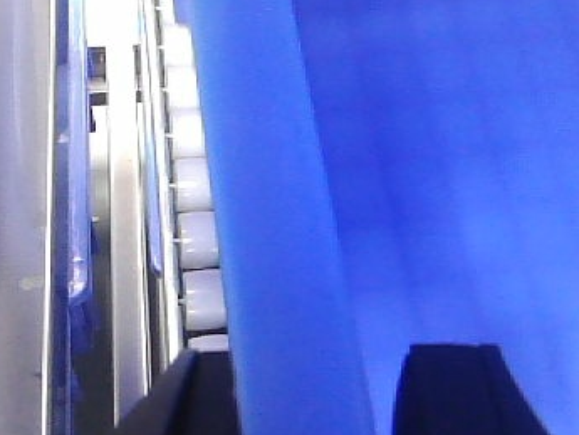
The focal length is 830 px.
**The steel rail at x=15, y=219 — depth (cm)? Roughly is fine. Tell me briefly.**
38 centimetres, roughly.

**At what distance from the camera does the point at x=390, y=96 appear (cm)? Roughly is fine. Tell me briefly.**
30 centimetres, roughly.

**I'd like the distance from the camera to the point at x=291, y=225. In cm, please. Roughly is fine. Tell me briefly.**
Estimated at 11 centimetres.

